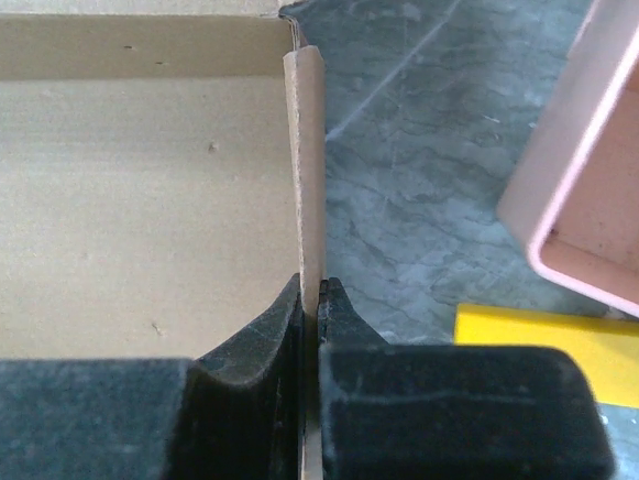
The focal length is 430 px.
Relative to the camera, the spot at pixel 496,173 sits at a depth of 0.17 meters.
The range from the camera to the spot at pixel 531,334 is 0.16 meters.
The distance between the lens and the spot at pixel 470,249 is 0.18 meters.
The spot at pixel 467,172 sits 0.17 meters from the camera.
